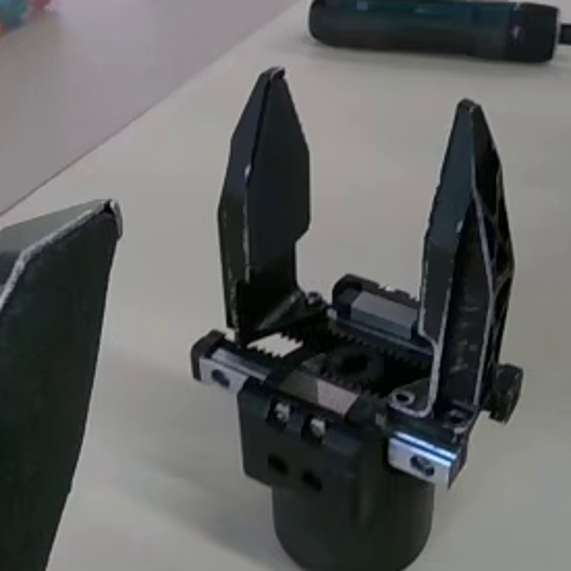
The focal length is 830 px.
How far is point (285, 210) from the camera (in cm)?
21.6
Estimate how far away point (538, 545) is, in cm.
24.2
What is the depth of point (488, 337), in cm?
19.3
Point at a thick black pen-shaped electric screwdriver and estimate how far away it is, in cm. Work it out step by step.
Location: (493, 32)
Endpoints: (506, 61), (510, 3)
Apparent span = sqrt((510 - 506)^2 + (61 - 3)^2) = 58 px
Physical span ≈ 3.8 cm
Depth = focal length * physical span / apparent span = 830 * 3.8 / 58 = 54.4 cm
